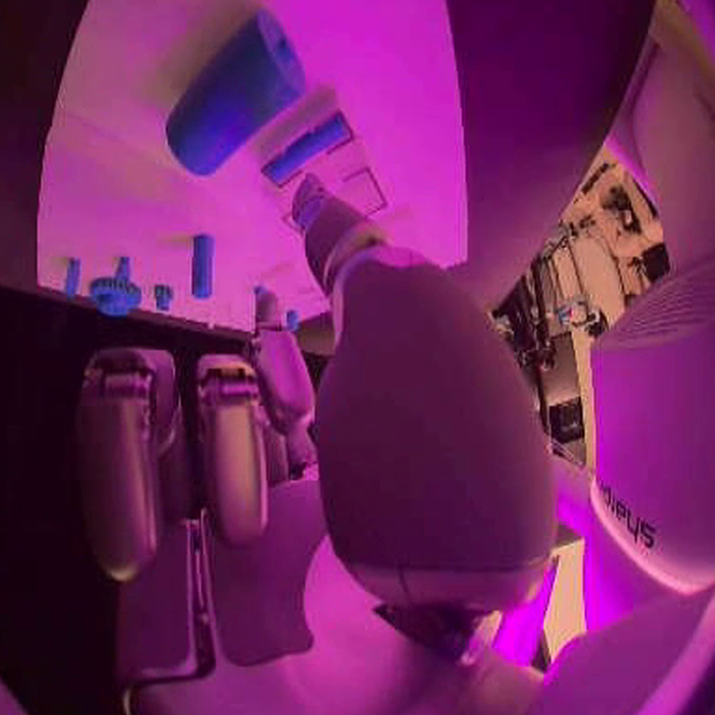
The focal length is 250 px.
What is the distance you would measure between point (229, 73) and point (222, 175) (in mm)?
73

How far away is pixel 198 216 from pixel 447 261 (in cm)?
29.6

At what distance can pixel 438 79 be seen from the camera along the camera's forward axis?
0.101 m

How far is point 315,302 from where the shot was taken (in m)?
0.349

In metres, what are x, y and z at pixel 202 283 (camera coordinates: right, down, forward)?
(-0.109, -0.040, 0.152)

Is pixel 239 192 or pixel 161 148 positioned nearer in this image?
pixel 161 148

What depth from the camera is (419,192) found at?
18.7 centimetres

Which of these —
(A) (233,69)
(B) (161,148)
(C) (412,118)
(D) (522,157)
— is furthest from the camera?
(D) (522,157)

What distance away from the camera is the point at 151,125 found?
0.251 feet

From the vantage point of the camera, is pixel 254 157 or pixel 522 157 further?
pixel 522 157

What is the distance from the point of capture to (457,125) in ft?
0.434

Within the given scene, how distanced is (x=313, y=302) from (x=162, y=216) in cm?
23.2

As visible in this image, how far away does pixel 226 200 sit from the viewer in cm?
13.9

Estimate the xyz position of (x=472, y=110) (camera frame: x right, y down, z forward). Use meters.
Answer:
(0.078, -0.124, 0.123)

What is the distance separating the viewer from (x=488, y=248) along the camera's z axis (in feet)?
1.028

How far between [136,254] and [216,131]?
14.5 cm

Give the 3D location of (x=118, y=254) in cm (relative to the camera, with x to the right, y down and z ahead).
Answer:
(-19.4, -6.4, 13.7)

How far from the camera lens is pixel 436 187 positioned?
18.5cm

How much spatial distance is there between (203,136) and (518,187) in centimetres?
26.8

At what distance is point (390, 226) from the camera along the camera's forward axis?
222 mm

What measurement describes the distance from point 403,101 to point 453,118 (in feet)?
0.129

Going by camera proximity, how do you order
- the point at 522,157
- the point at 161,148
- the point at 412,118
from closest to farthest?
the point at 161,148 < the point at 412,118 < the point at 522,157

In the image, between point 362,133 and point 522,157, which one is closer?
point 362,133
